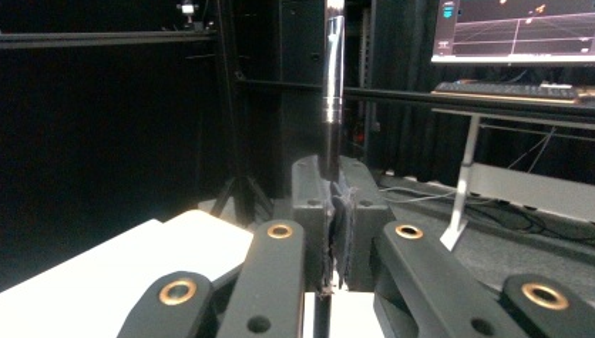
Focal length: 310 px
Judging from the image, how far is point x=424, y=163 from the pen at x=332, y=84 (feet)? Round it.
Answer: Roughly 7 ft
I need to know if the pen at x=332, y=84 is closer than 0.7 ft to the camera.
Answer: Yes
What's the front-to-back distance from point x=140, y=131 to point x=414, y=204, relative to the camera (feet)? Round it.
Answer: Roughly 2 ft
